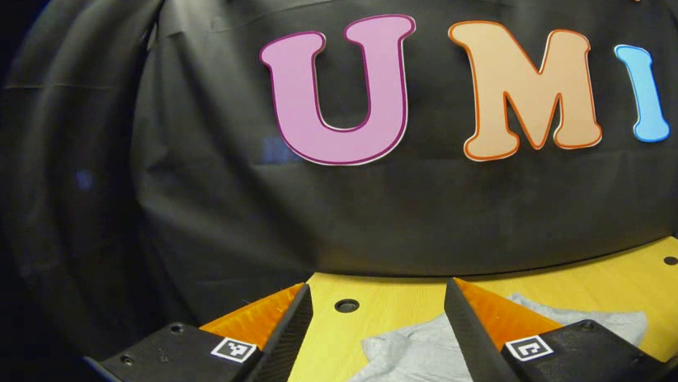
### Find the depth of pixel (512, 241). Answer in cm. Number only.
45.5

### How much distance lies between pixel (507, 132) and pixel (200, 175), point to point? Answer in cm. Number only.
65.5

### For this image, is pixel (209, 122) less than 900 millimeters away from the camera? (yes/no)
Yes

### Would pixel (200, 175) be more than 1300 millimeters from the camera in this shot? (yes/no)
No

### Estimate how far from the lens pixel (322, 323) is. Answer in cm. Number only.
46.0

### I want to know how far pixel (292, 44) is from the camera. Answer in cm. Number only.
44.5

